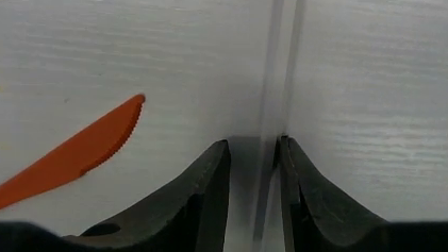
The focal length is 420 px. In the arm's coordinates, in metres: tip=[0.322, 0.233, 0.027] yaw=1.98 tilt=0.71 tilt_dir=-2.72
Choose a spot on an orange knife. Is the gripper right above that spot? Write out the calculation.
Orange knife: at (54, 166)
Going straight down, the gripper lands at: (254, 146)
Error right in the image ≈ -0.074 m
Error up in the image ≈ -0.006 m
Image right, in the arm's axes = (cos(yaw), sin(yaw)) = (cos(1.98), sin(1.98)) = (-0.398, 0.917)
Image up, in the arm's axes = (-sin(yaw), cos(yaw)) = (-0.917, -0.398)
Move = error right × image right + error up × image up = -0.074 × (-0.398, 0.917) + (-0.006) × (-0.917, -0.398) = (0.035, -0.065) m
New position = tip + move = (0.322, 0.233) + (0.035, -0.065) = (0.357, 0.168) m
Distance to move = √(0.035² + (-0.065)²) = 0.074 m
Lined up (within 0.02 m)? 0.074 ≥ 0.02, so no
